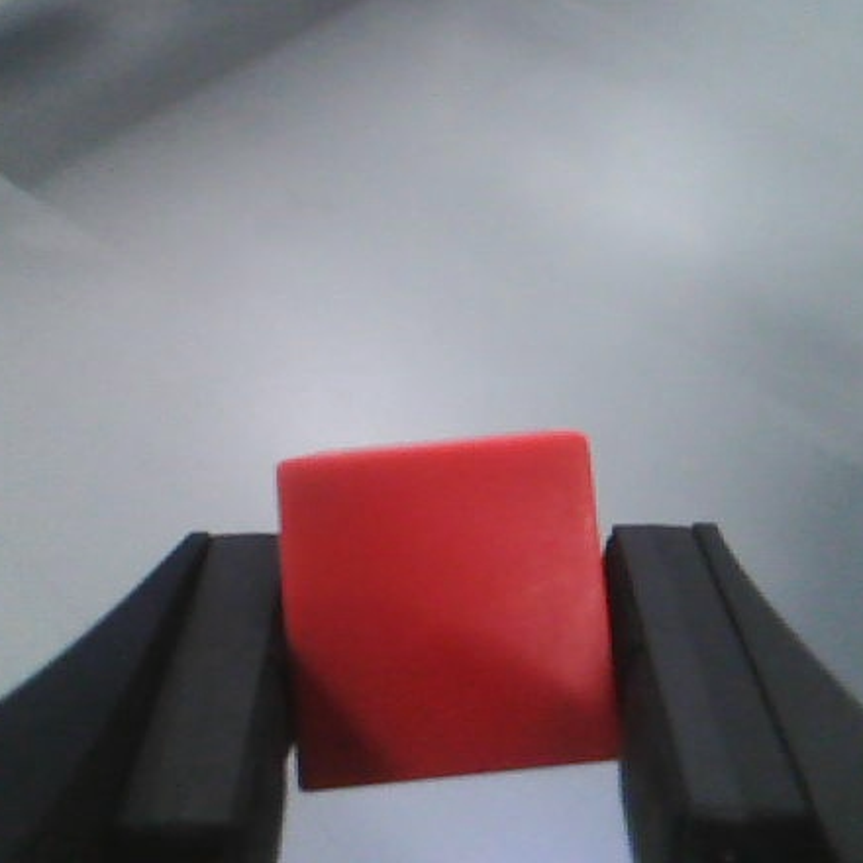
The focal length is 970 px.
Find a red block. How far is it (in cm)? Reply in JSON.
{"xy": [446, 587], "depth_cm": 13.1}
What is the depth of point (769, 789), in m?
0.09
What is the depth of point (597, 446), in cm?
141.6
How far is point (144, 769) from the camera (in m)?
0.09
